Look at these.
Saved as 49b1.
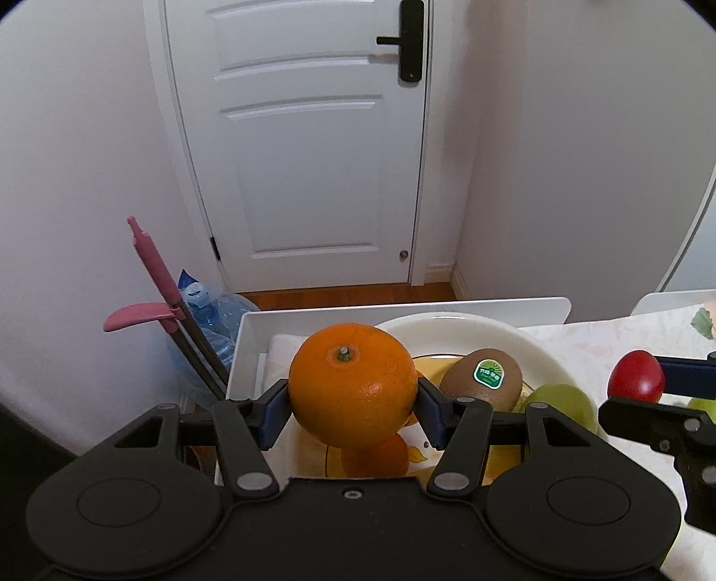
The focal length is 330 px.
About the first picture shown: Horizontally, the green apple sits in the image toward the right.
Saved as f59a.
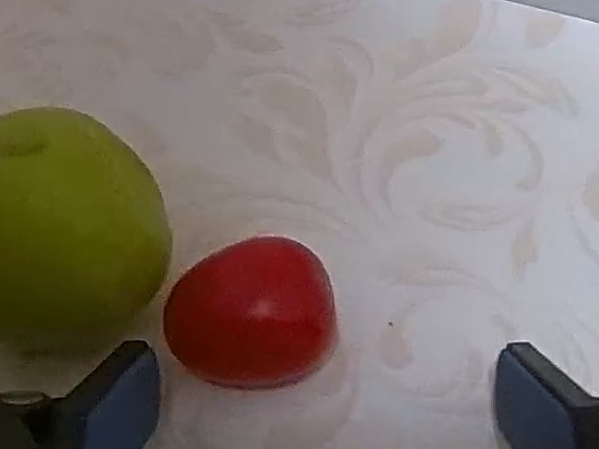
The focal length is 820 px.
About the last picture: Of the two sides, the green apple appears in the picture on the left.
